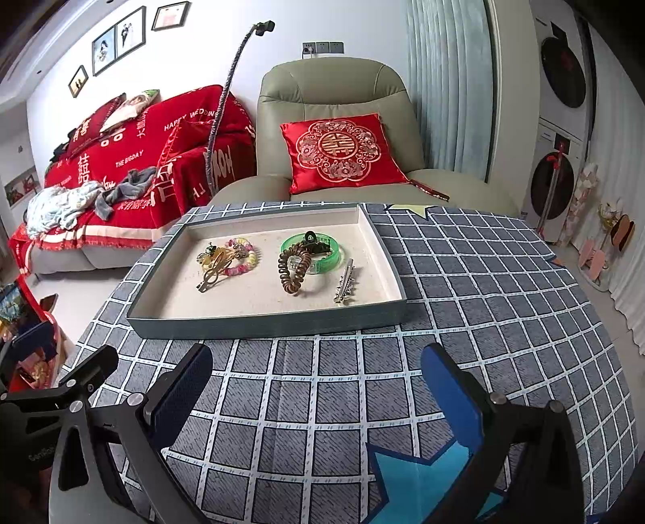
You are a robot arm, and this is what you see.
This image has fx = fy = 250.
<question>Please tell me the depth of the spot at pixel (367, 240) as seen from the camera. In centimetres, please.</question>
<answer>Roughly 34.5 cm.</answer>
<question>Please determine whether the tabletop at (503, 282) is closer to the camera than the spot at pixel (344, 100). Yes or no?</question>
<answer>yes</answer>
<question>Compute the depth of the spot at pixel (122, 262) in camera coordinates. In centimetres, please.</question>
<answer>Its depth is about 104.9 cm.</answer>
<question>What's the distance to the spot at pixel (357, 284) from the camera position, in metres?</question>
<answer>The spot at pixel (357, 284) sits about 0.281 m away.</answer>
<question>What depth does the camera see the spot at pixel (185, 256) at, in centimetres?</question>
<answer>Approximately 35.0 cm.</answer>
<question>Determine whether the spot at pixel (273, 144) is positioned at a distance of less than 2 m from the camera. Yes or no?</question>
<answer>yes</answer>
